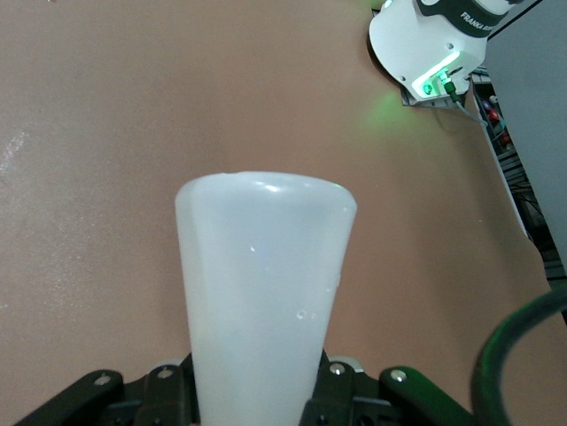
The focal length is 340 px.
Find the depth of the spot at pixel (183, 236). Report lengths in centimetres. 13.2 cm
Of the whitish sauce bottle @ (264, 294) and the spot at pixel (376, 365), which sits deeper in the scene? the spot at pixel (376, 365)
What's the camera depth reading for the spot at pixel (190, 191)? Report lengths in centimetres. 13.0 cm
The spot at pixel (299, 57) — depth? Report lengths in centimetres. 46.7 cm
Using depth, how far is the spot at pixel (73, 413) from the whitish sauce bottle @ (264, 294)? Report lengths in centimetres. 6.3 cm
Tell me the distance from the camera to the spot at pixel (73, 413). Report lengths in centimetres. 9.5 cm
The spot at pixel (91, 151) — depth? Report lengths in centimetres. 31.0 cm
